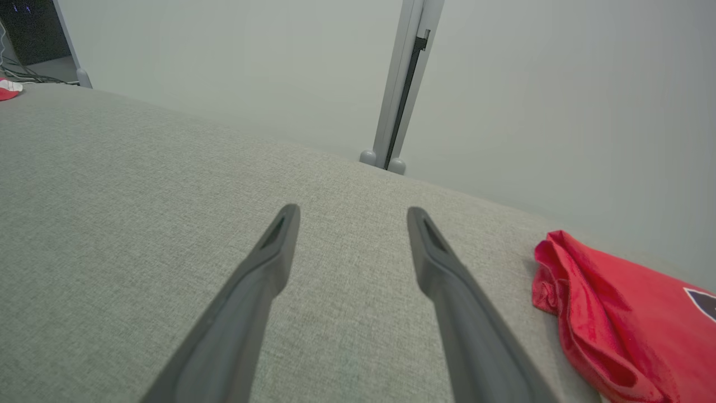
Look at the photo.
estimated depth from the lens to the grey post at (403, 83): 21.7 inches
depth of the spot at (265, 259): 3.1 inches
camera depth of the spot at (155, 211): 8.7 inches
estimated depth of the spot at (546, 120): 19.2 inches
